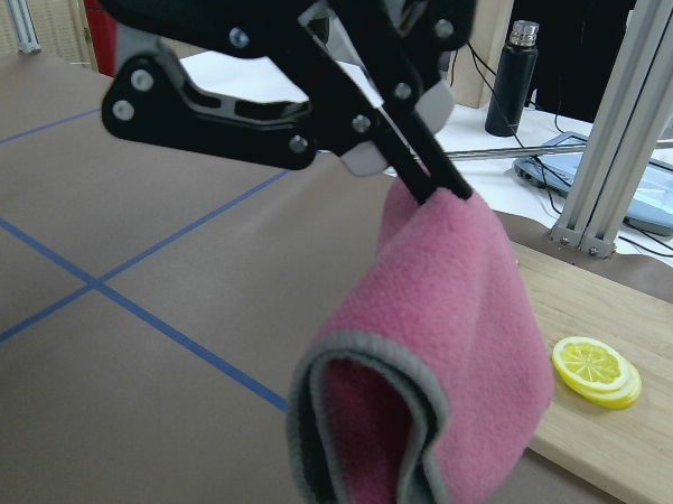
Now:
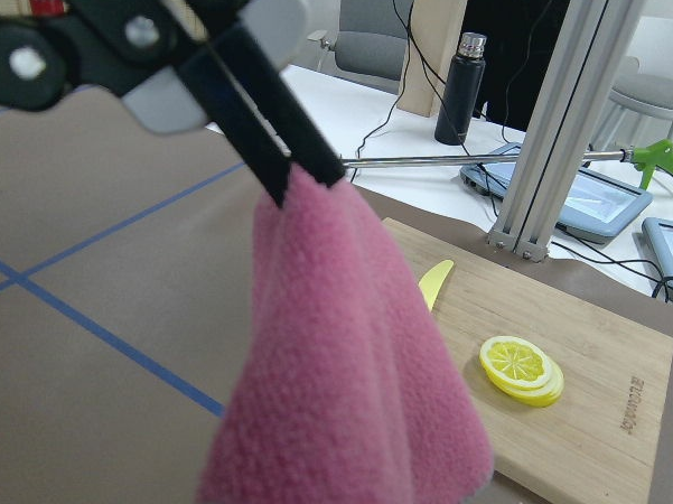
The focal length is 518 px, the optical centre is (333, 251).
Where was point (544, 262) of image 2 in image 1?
[612, 258]
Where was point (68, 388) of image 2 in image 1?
[150, 389]
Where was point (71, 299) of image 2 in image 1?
[145, 303]
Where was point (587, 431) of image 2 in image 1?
[668, 435]
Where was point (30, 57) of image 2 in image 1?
moved
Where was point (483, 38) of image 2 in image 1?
[535, 26]
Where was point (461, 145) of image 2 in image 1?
[514, 136]
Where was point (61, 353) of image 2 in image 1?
[140, 355]
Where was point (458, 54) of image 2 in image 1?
[509, 43]
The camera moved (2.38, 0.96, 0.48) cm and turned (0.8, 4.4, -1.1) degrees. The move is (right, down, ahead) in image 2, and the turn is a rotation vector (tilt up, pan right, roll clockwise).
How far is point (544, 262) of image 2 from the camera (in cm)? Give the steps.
Same point in image 1: (612, 258)
Lens distortion: small
Corrected for the turn = (612, 258) rotated by (-0.8, -4.4, 1.1) degrees = (562, 270)
Parallax in x = 562 - 544 = 18 px
Pixels from centre = 562 - 333 = 229 px
Depth = (focal length · move right - pixels from centre · move ahead) / parallax = (518 · 2.38 - 229 · 0.48) / 18 = (1232.84 - 109.92) / 18 = 1122.92 / 18 = 62.4 cm
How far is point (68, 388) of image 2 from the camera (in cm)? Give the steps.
Same point in image 1: (150, 389)
Lens distortion: small
Corrected for the turn = (150, 389) rotated by (-0.8, -4.4, 1.1) degrees = (100, 397)
Parallax in x = 100 - 68 = 32 px
Pixels from centre = 100 - 333 = -233 px
Depth = (focal length · move right - pixels from centre · move ahead) / parallax = (518 · 2.38 - (-233) · 0.48) / 32 = (1232.84 - (-111.84)) / 32 = 1344.68 / 32 = 42.0 cm
